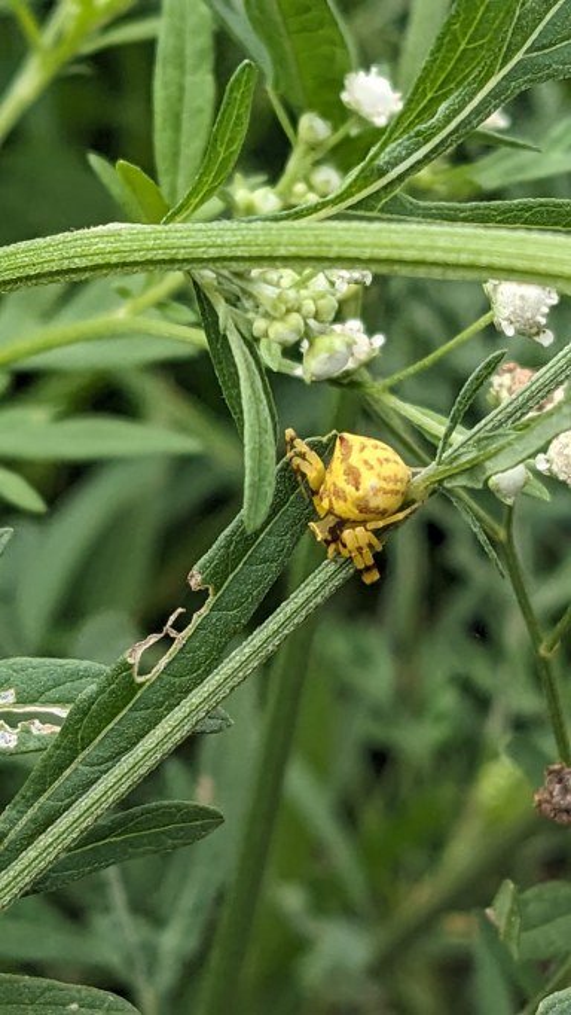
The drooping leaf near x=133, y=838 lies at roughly 165 millimeters from the camera.
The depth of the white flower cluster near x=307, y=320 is 161 millimeters.
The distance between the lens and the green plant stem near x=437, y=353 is 165 millimeters.
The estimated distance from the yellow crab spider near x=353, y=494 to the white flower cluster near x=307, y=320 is 14 millimeters.
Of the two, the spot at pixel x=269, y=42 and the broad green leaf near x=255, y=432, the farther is the spot at pixel x=269, y=42.
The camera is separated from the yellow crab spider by 157 millimeters.
